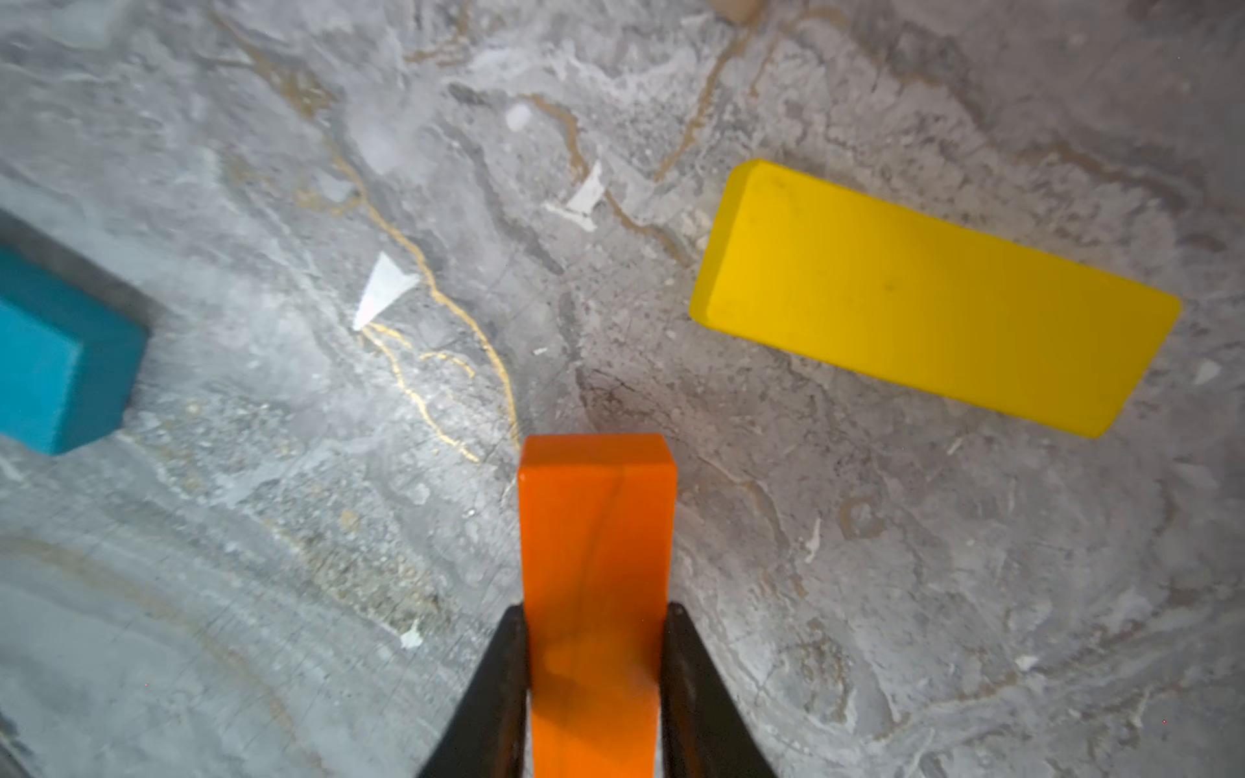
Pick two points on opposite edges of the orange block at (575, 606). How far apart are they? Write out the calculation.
True size ≈ 2.8 cm
Endpoints: (524, 606), (666, 606)
Size in pixels = 666 - 524 = 142 px
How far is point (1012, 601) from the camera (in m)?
0.12
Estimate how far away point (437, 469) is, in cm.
11.2
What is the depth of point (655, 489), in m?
0.08
